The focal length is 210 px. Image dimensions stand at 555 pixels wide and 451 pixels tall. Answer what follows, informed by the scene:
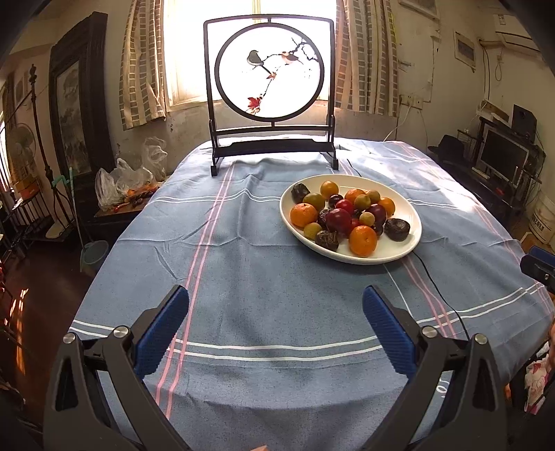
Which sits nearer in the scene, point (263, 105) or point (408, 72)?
point (263, 105)

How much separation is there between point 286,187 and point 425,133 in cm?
136.9

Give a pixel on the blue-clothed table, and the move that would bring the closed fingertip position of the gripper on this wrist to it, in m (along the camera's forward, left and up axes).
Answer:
(242, 277), offset (0.148, 0.043, -0.032)

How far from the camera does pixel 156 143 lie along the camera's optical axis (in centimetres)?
115.1

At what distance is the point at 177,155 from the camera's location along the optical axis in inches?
49.90

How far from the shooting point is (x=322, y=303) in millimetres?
246

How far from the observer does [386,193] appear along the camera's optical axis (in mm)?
404

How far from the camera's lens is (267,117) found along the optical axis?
21.36 inches

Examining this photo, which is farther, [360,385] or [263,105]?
[263,105]

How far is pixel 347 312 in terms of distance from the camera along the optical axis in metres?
0.23

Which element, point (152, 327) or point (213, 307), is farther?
point (213, 307)

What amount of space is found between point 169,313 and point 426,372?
10.7 centimetres

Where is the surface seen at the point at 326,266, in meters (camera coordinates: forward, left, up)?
(0.293, -0.073, -0.055)

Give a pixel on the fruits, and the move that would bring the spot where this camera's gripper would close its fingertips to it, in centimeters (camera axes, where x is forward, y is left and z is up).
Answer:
(346, 217), offset (17.0, -10.5, 5.0)

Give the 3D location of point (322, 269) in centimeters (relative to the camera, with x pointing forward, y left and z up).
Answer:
(28.8, -6.5, -5.8)

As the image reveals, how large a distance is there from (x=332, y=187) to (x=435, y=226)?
23.9cm

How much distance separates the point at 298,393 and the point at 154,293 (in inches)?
8.73

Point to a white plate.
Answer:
(398, 251)

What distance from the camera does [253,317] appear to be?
232 mm

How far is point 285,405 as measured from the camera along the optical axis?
14.2 centimetres
